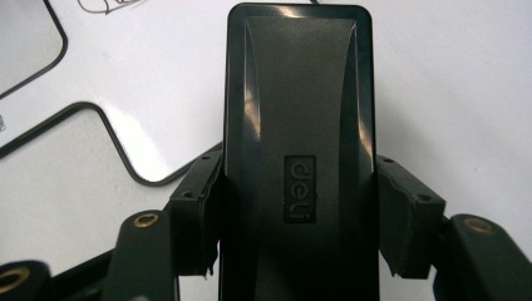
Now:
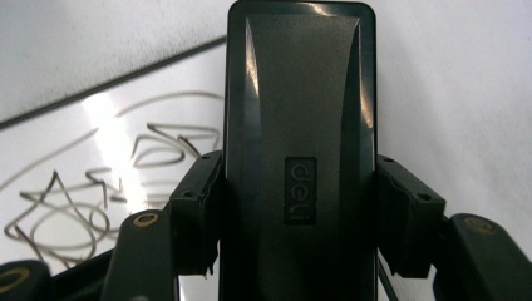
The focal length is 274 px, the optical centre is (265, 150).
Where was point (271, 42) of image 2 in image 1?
moved
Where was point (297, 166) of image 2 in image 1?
moved
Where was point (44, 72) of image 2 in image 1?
out of view
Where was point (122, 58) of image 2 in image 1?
out of view
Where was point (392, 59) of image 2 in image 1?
out of view
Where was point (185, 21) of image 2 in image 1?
out of view
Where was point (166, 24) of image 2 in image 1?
out of view
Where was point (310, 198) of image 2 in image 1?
moved
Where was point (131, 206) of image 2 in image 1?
out of view
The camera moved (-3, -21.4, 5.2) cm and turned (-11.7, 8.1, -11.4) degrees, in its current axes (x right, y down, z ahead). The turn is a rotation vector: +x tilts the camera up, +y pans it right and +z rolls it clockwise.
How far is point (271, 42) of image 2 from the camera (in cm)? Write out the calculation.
In image 1: it moved, so can't triangulate
Depth by eye ~ 7.8 cm
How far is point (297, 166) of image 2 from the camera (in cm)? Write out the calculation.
In image 1: it moved, so can't triangulate
Depth by eye ~ 7.7 cm
